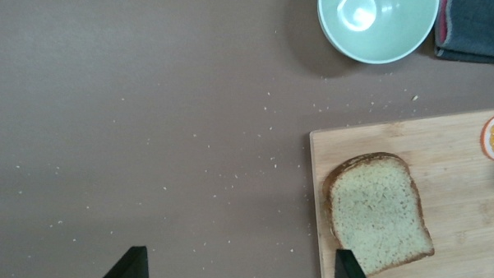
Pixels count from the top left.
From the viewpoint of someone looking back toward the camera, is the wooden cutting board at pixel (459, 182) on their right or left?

left

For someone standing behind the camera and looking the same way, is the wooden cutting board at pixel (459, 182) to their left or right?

right

